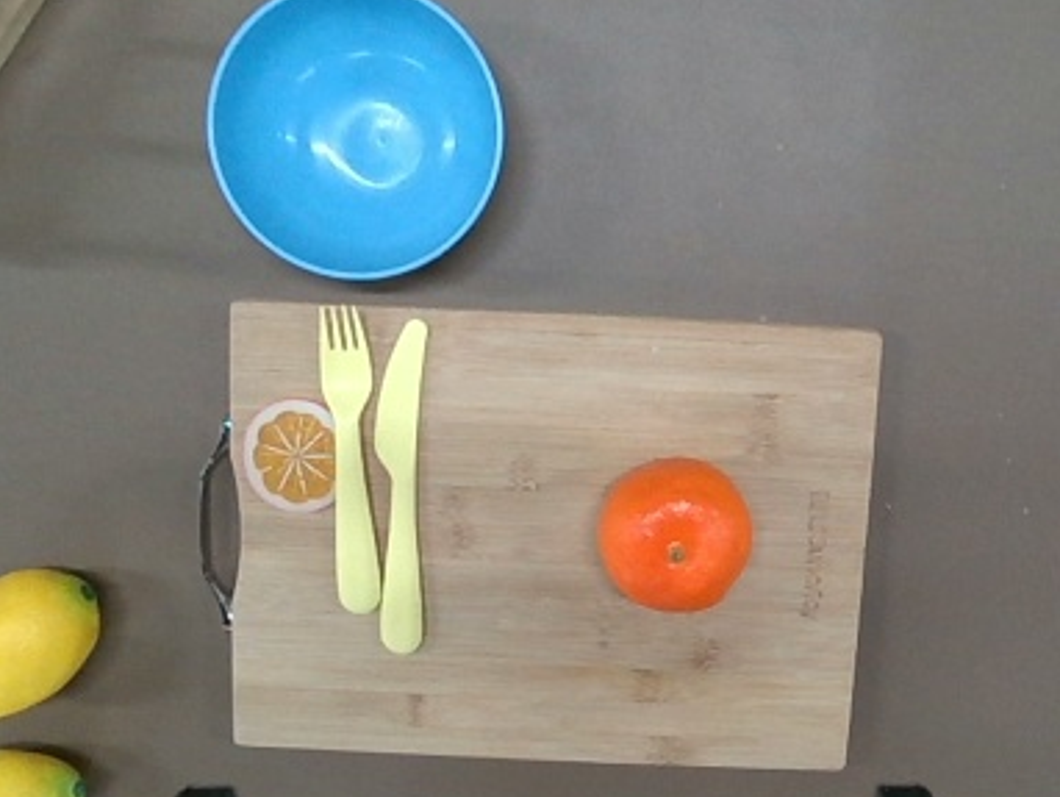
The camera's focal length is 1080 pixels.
Would you say the orange located at 678,531 is wider than 4 cm? Yes.
Find the real distance, not the image one, between the orange located at 678,531 and the blue bowl located at 353,126. Give it in cm. Around 25.1 cm, point to point.
Please tell me the depth of the blue bowl located at 353,126 as seen from the camera. Give it in cm. Estimated at 52.4 cm.
